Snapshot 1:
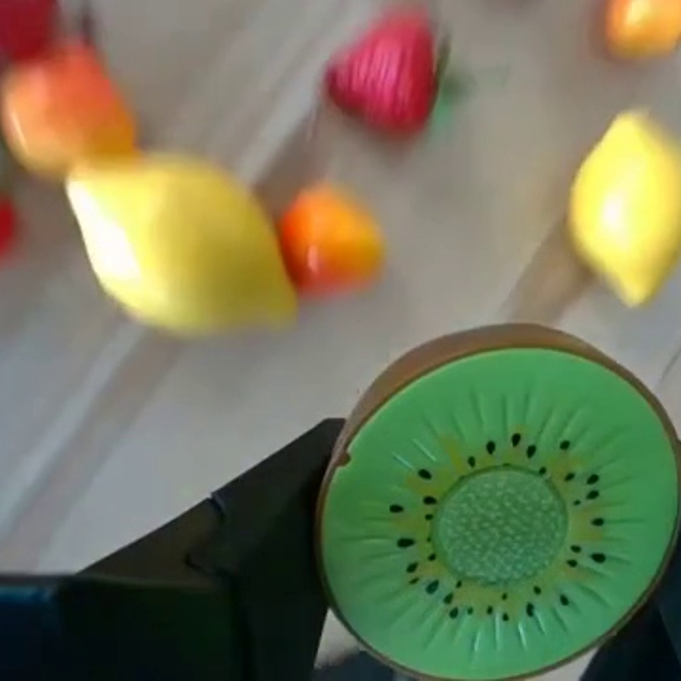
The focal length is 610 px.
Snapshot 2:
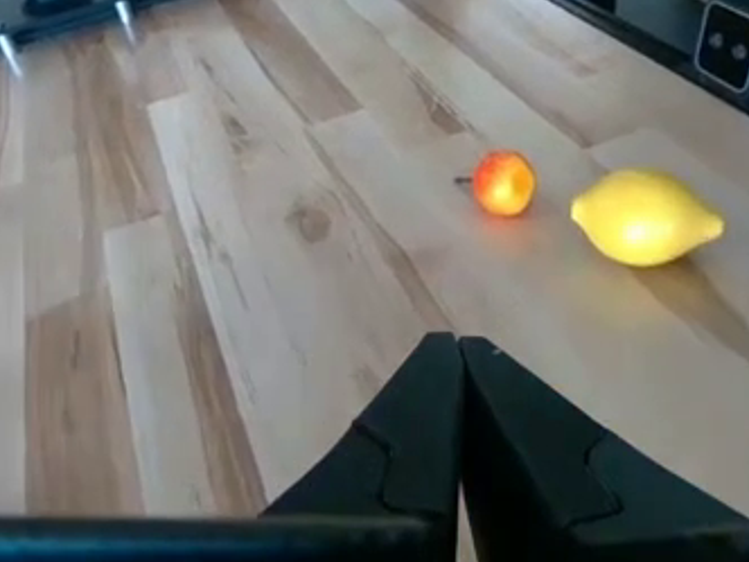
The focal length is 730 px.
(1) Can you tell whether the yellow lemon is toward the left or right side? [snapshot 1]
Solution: left
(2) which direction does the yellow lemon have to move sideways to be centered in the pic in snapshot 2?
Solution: left
